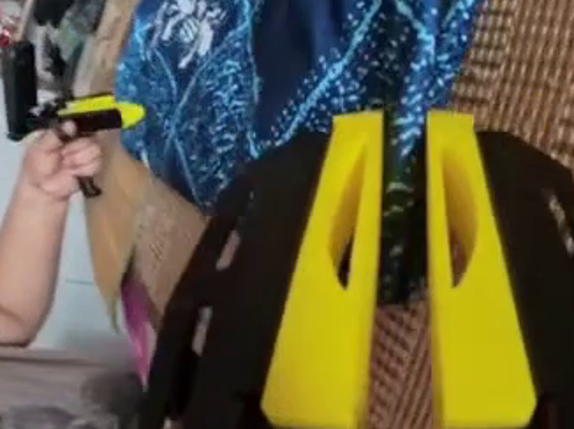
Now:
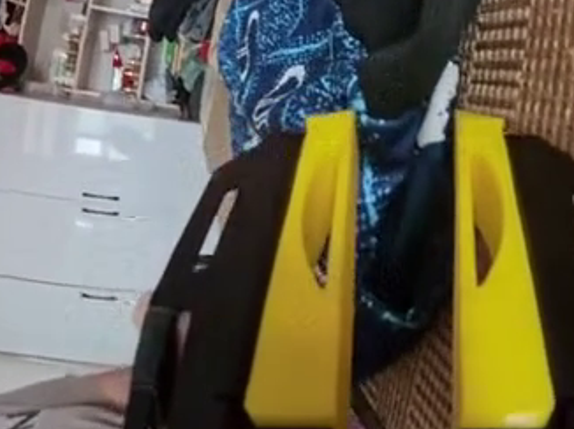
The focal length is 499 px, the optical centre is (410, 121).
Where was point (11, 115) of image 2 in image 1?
out of view
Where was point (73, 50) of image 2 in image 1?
out of view
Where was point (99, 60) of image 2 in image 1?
out of view
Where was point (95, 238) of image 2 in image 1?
out of view
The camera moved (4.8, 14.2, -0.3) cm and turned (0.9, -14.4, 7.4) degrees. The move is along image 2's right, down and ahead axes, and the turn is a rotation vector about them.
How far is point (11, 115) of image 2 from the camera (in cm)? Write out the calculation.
In image 1: out of view, so can't triangulate
Estimated depth ~ 351.3 cm
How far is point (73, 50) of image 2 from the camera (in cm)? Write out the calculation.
In image 1: out of view, so can't triangulate
Estimated depth ~ 454.0 cm
